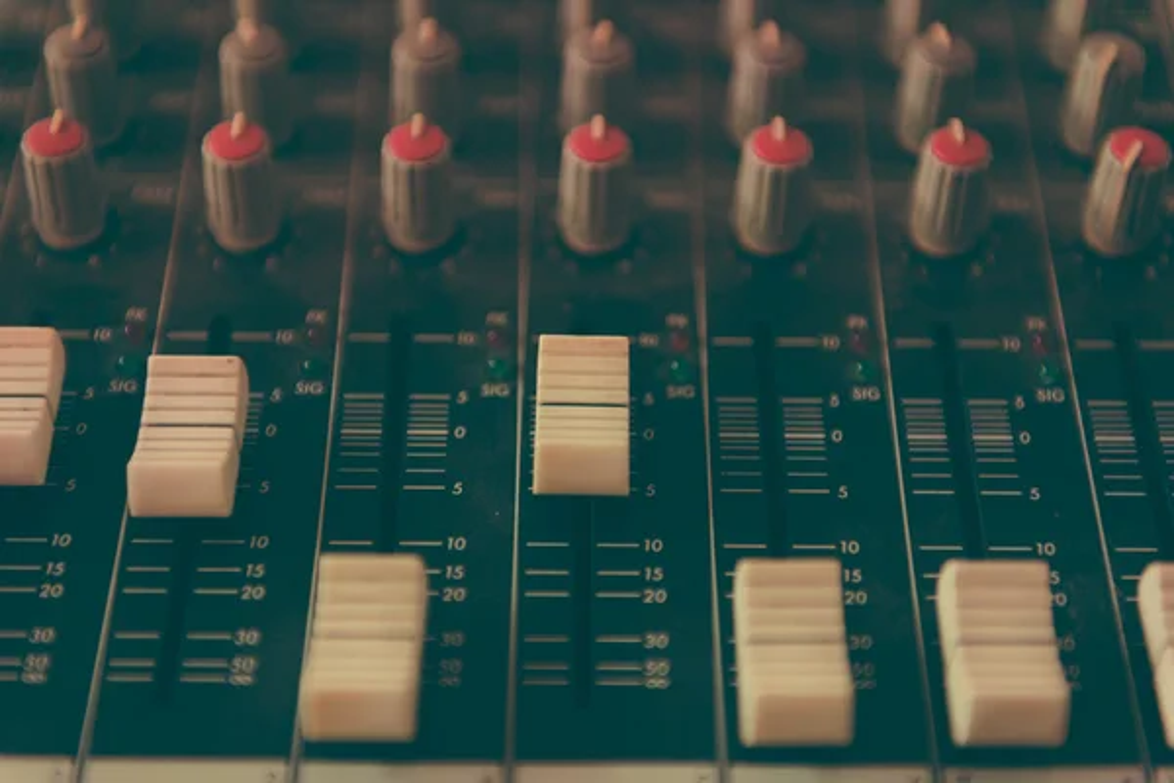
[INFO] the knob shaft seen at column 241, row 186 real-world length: 0.7 inches.
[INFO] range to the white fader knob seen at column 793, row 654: 11.6 inches.
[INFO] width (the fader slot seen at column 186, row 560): 0.1 inches.
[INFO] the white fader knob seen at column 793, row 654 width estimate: 0.5 inches.
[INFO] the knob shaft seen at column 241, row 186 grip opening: 0.4 inches.
